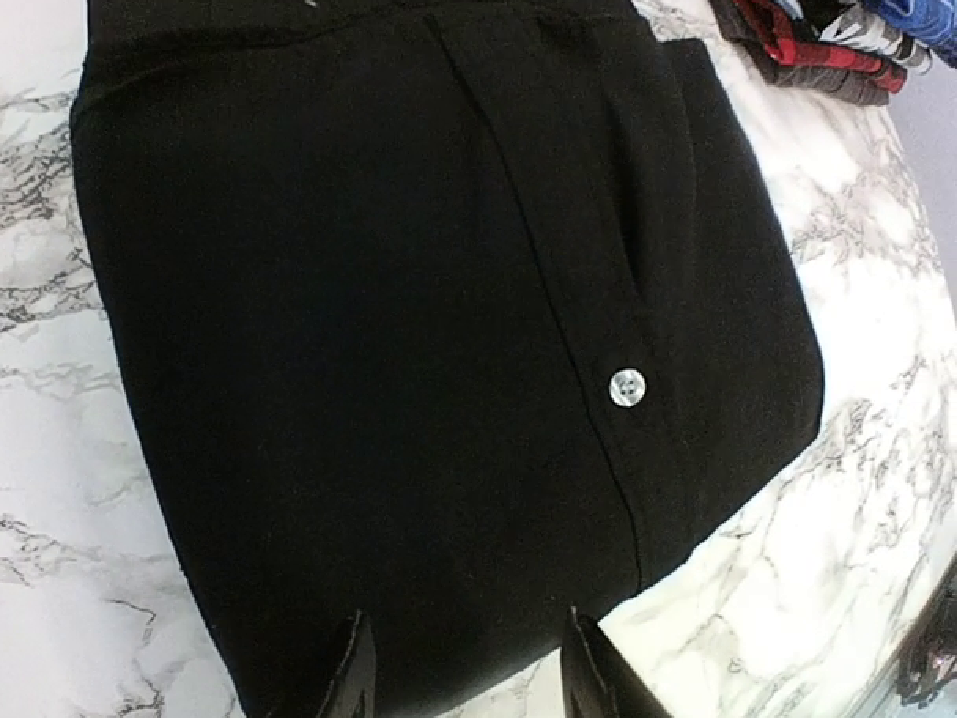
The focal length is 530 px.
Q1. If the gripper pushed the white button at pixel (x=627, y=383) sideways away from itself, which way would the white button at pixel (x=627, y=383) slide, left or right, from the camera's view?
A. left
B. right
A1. B

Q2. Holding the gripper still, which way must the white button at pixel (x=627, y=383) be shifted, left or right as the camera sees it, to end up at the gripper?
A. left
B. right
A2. A

